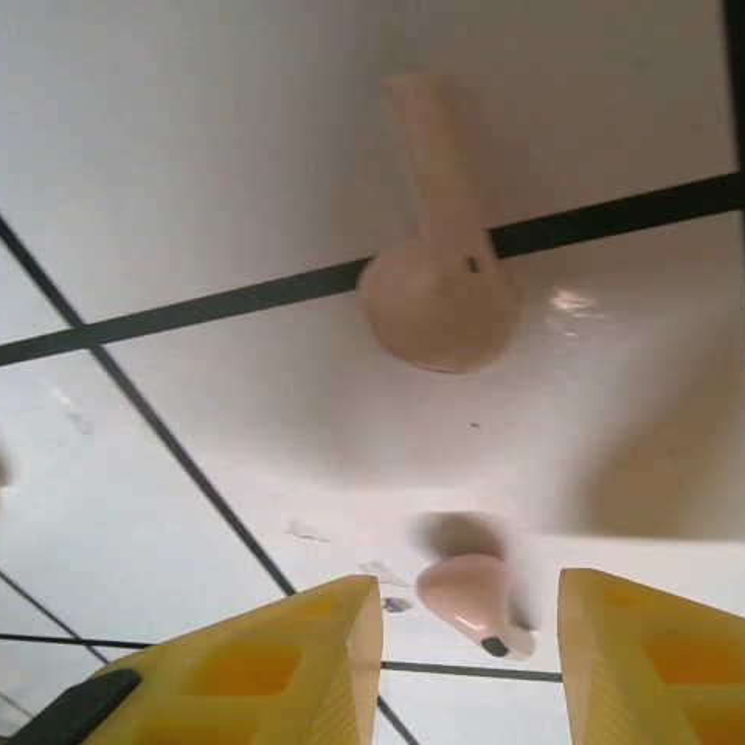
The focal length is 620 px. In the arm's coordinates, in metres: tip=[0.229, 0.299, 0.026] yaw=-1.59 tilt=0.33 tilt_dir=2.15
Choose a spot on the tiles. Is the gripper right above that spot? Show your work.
Tiles: at (191, 155)
Where the gripper would land: (491, 528)
Error right in the picture ≈ -0.037 m
Error up in the picture ≈ 0.061 m
Picture right, in the arm's axes = (cos(yaw), sin(yaw)) = (cos(-1.59), sin(-1.59)) = (-0.019, -1.000)
Picture up, in the arm's axes = (-sin(yaw), cos(yaw)) = (1.000, -0.019)
Move = error right × picture right + error up × picture up = -0.037 × (-0.019, -1.000) + 0.061 × (1.000, -0.019) = (0.062, 0.036) m
Goal = tip + move = (0.229, 0.299) + (0.062, 0.036) = (0.291, 0.335) m
Distance to move = √(0.062² + 0.036²) = 0.072 m
Lined up (within 0.02 m)? 0.072 ≥ 0.02, so no
